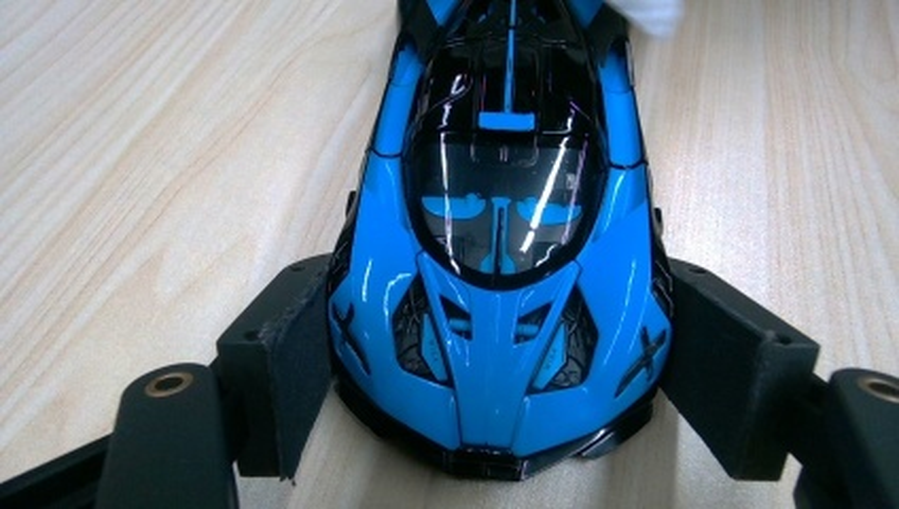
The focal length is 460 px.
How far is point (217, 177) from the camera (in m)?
0.134
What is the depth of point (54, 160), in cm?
14.0
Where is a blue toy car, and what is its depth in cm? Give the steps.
Pixel: (501, 281)
Opposite edges: (340, 239), (658, 239)
Size in pixels = 658 - 340 = 318 px
Actual size ~ 5.8 cm
Distance = focal length * actual size / size in pixels = 460 * 5.8 / 318 = 8.4 cm
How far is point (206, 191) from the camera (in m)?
0.132
